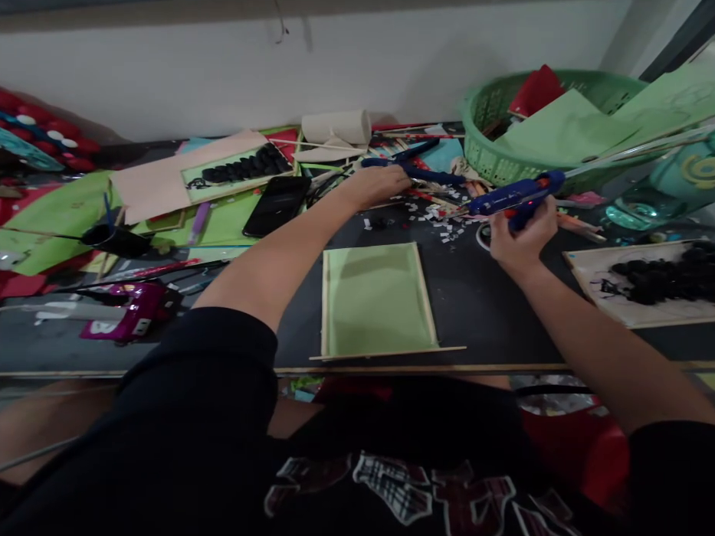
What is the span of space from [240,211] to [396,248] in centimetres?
29.4

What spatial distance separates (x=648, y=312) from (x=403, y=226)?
369 mm

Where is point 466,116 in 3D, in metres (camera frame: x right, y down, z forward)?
(0.168, -0.308, 0.353)

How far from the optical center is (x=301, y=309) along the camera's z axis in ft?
1.182

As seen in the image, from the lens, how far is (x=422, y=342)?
30.1 cm

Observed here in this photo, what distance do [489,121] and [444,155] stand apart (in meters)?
0.125

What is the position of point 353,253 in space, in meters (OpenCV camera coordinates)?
(-0.004, -0.030, 0.388)

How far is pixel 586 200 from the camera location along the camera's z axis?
0.344 metres

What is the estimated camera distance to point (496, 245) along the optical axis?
28.5cm

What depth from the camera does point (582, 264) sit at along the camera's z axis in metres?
0.314

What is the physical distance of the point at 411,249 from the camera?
1.210 ft

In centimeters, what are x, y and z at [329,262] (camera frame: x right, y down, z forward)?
(-4.1, -1.2, 38.9)

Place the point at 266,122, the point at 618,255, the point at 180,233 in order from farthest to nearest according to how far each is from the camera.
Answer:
the point at 266,122 → the point at 180,233 → the point at 618,255

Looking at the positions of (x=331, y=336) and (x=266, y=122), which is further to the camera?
(x=266, y=122)

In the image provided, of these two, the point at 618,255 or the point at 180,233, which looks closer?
the point at 618,255

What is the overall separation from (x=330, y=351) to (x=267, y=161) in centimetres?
47.1

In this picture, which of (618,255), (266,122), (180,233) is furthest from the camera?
(266,122)

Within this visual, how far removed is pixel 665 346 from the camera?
10.19 inches

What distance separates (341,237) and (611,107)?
0.583 m

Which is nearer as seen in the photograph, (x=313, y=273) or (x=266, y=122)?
(x=313, y=273)

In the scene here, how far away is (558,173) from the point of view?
0.217 m

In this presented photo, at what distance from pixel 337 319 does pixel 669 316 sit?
0.436m

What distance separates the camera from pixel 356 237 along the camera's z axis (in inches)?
15.85
